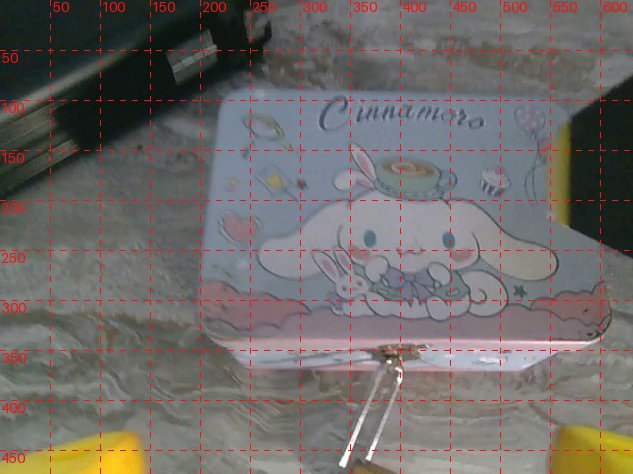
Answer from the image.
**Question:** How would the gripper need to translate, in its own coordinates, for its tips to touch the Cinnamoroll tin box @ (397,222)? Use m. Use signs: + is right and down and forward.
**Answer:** [+0.02, -0.01, +0.13]

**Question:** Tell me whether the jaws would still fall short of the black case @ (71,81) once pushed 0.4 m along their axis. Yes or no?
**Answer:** No.

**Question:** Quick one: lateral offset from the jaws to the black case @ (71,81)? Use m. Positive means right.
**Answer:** -0.15

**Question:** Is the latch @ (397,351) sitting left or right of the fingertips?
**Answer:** right

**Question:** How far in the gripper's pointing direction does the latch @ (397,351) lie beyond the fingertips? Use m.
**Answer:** 0.10

